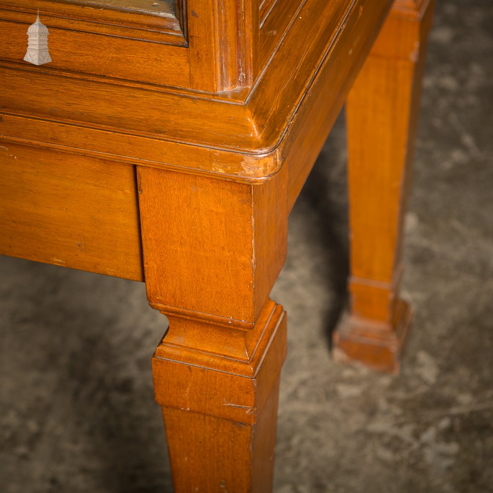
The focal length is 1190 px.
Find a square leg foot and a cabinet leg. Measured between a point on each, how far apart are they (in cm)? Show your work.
Square leg foot: at (372, 340), depth ≈ 162.5 cm
Cabinet leg: at (216, 325), depth ≈ 86.8 cm
Offset across the image ≈ 20.6 cm
Depth offset = 162.5 - 86.8 = 75.7 cm
Distance = sqrt(offset across the image^2 + depth offset^2) = sqrt(20.6^2 + 75.7^2) = 78.5 cm
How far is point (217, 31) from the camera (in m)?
0.738
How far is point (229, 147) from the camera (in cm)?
75.3
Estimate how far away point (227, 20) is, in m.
0.738
